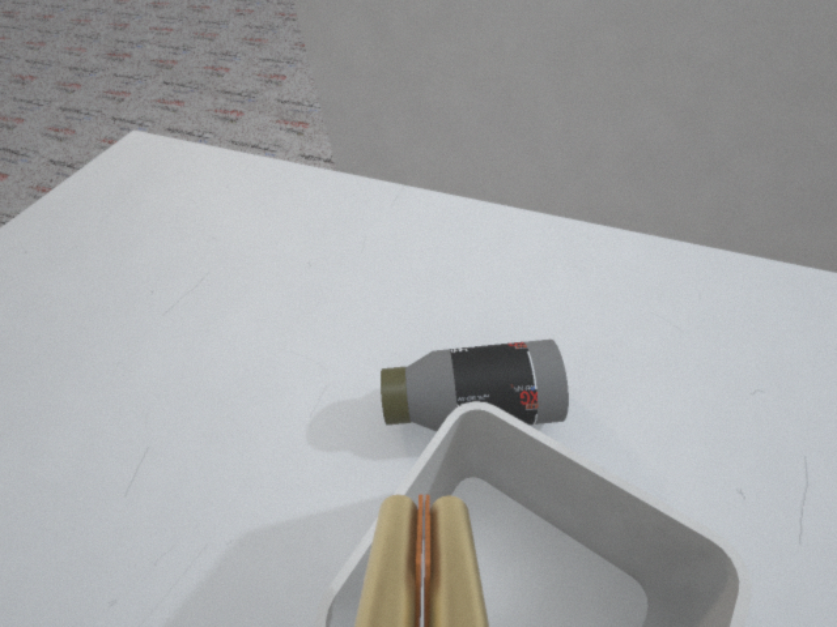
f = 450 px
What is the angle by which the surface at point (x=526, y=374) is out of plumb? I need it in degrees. 74
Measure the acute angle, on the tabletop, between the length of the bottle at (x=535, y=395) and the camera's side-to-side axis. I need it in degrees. 4
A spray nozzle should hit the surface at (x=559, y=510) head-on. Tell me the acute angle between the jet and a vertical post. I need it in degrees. 90
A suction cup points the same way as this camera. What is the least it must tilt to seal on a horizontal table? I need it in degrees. 37
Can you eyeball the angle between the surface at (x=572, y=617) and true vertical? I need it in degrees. 90
